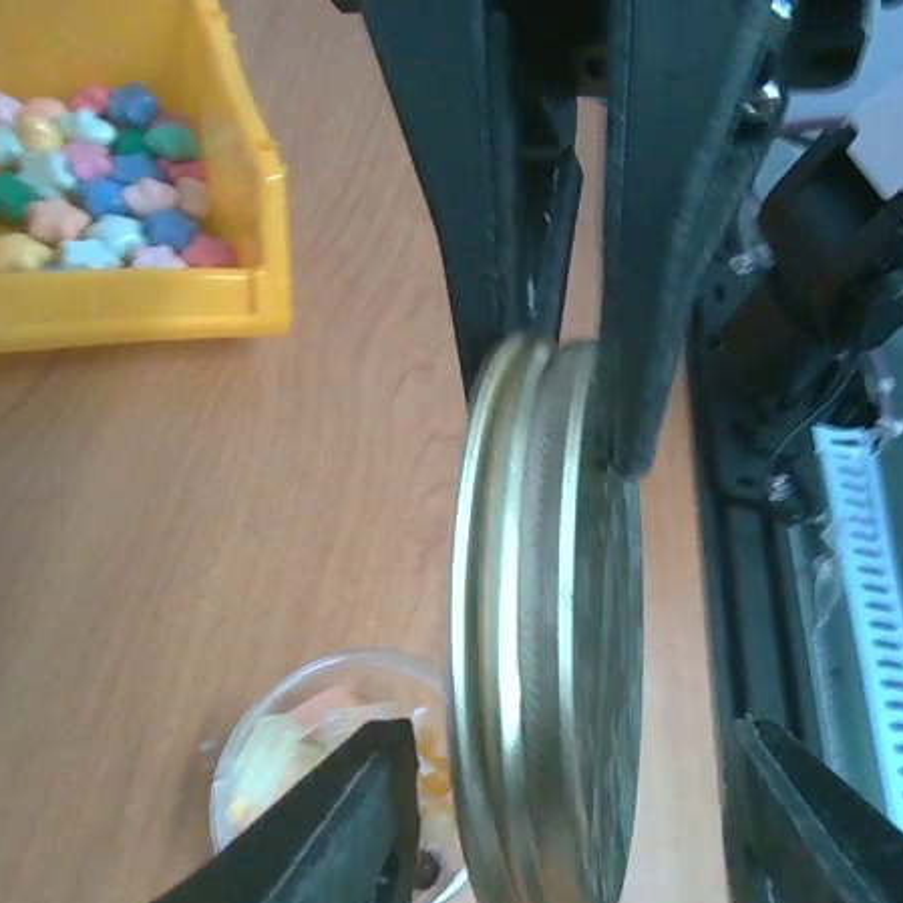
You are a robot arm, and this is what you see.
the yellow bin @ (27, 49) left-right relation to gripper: left
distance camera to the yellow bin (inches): 14.2
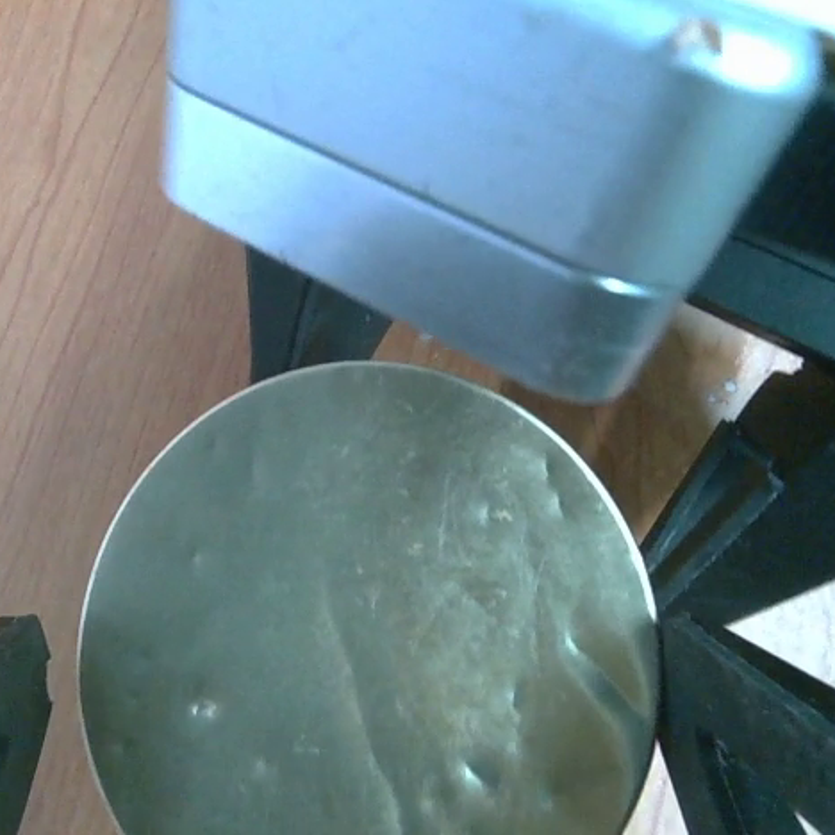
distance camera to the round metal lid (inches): 3.9
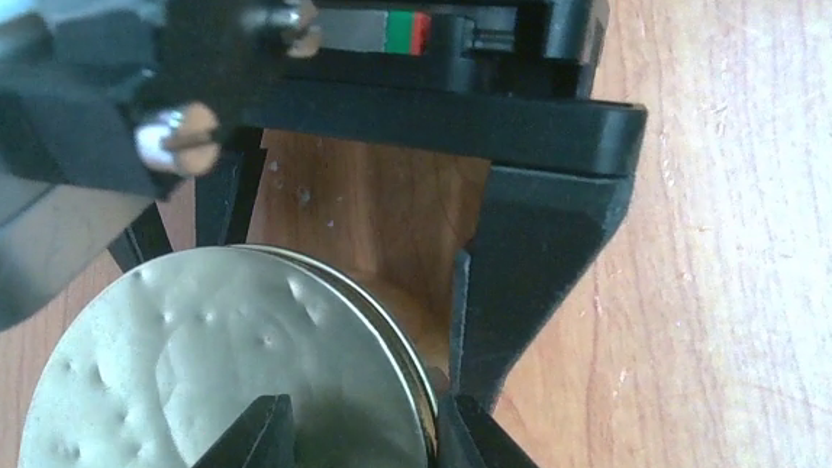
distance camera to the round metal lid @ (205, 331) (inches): 4.2
